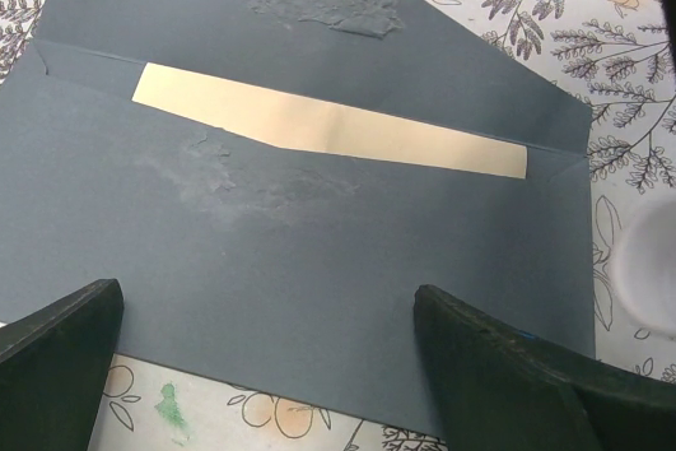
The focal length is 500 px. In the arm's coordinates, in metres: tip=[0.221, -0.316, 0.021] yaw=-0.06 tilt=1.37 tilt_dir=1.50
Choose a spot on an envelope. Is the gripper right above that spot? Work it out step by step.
Envelope: at (271, 264)
Going straight down, the gripper lands at: (266, 300)
Gap right in the picture ~ 0.002 m
Gap up in the picture ~ 0.012 m
Picture right, in the arm's axes = (cos(yaw), sin(yaw)) = (cos(-0.06), sin(-0.06)) = (0.998, -0.060)
Picture up, in the arm's axes = (-sin(yaw), cos(yaw)) = (0.060, 0.998)
Move = gap right * picture right + gap up * picture up = 0.002 * (0.998, -0.060) + 0.012 * (0.060, 0.998) = (0.003, 0.012) m
Target = tip + move = (0.221, -0.316) + (0.003, 0.012) = (0.224, -0.304) m
Length of the move = sqrt(0.003**2 + 0.012**2) = 0.012 m
Lined up (within 0.02 m)? 0.012 < 0.02, so yes
